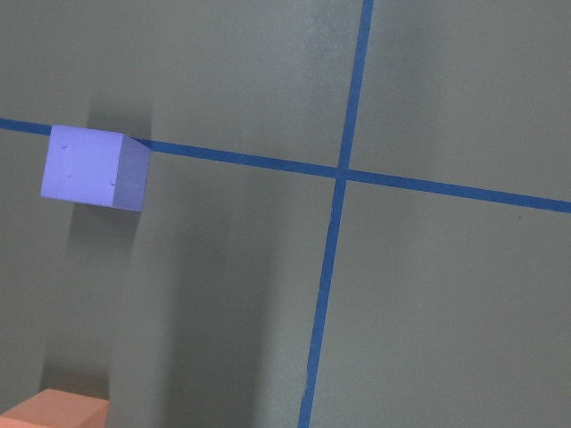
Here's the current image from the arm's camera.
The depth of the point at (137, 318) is 38.1 cm.
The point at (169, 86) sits 39.6 cm from the camera.
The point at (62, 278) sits 38.7 cm from the camera.
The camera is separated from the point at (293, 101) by 38.9 cm.
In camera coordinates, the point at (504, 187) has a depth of 37.5 cm.
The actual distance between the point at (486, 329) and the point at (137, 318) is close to 31.7 cm.
